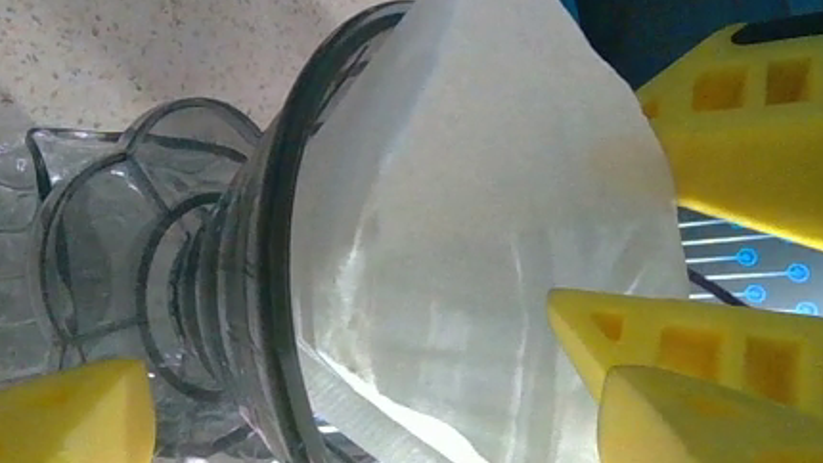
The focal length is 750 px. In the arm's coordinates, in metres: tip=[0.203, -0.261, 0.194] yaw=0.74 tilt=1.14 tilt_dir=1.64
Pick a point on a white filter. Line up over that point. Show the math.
White filter: at (485, 173)
Going straight down, the gripper lands at: (304, 400)
Gap right in the image: about 0.029 m
Gap up in the image: about 0.036 m
Image right, in the arm's axes = (cos(yaw), sin(yaw)) = (cos(0.74), sin(0.74)) = (0.738, 0.674)
Image up, in the arm's axes = (-sin(yaw), cos(yaw)) = (-0.674, 0.738)
Move = gap right * image right + gap up * image up = 0.029 * (0.738, 0.674) + 0.036 * (-0.674, 0.738) = (-0.003, 0.046) m
Target = tip + move = (0.203, -0.261) + (-0.003, 0.046) = (0.200, -0.215) m
Distance to move = sqrt((-0.003)^2 + 0.046^2) = 0.046 m
Lined up before moving (within 0.02 m)? 0.046 >= 0.02, so no
